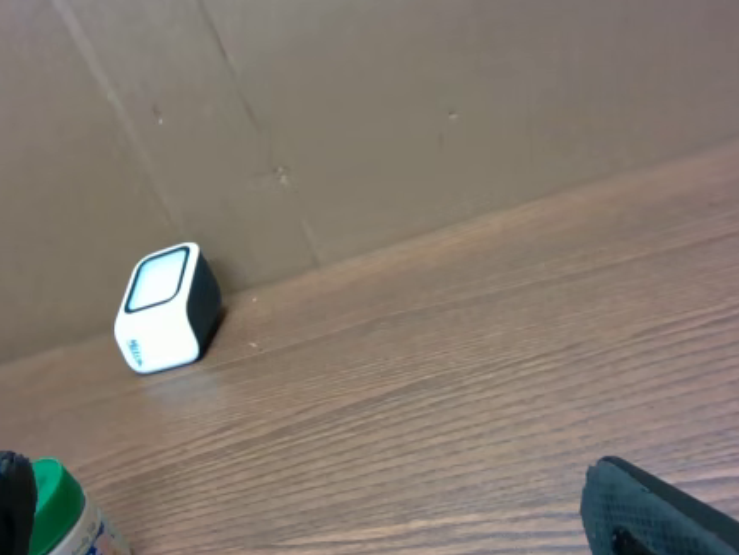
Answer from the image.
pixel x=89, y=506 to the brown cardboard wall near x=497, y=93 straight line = 0.49 m.
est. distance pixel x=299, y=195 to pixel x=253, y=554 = 0.40 m.
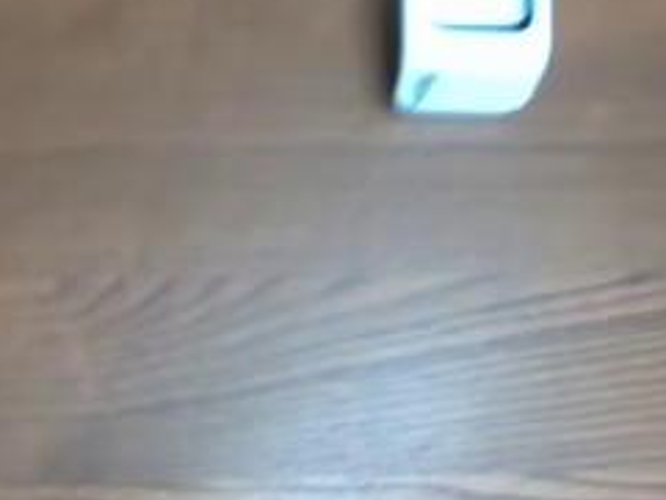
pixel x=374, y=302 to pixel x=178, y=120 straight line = 0.17 m.
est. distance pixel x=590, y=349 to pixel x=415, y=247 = 0.12 m.
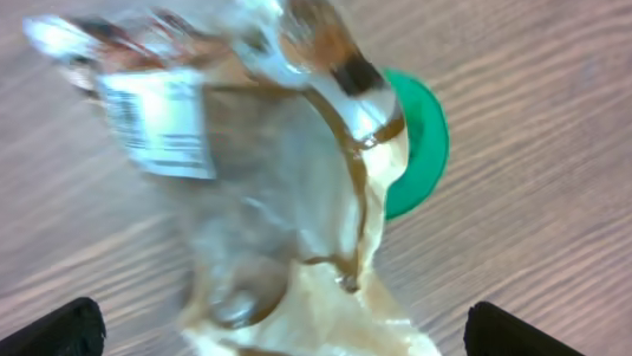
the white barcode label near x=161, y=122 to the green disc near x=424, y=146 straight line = 0.11 m.
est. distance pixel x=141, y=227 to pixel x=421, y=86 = 0.18 m.
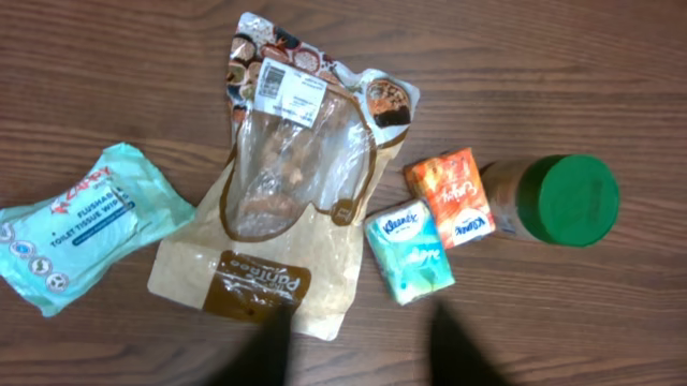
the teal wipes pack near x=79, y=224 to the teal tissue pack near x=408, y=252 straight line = 0.24 m.
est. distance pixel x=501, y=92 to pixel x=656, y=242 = 0.23 m.
